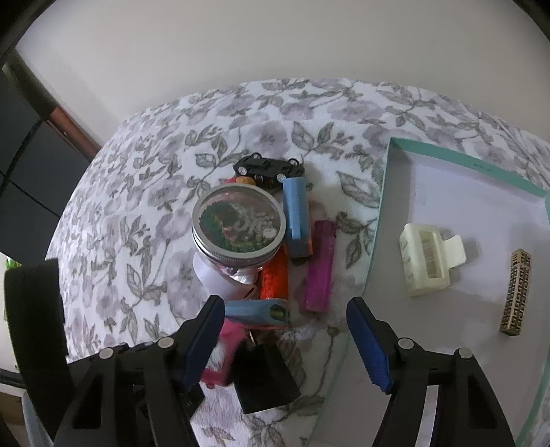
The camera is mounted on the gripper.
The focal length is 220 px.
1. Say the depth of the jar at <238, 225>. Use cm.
15.5 cm
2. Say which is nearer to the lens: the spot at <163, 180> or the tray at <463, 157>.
The tray at <463, 157>
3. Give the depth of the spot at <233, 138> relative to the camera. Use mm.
302 mm
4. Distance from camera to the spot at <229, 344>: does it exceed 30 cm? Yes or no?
No
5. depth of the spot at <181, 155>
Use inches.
13.2 in
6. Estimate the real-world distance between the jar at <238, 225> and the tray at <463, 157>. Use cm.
23.2 cm
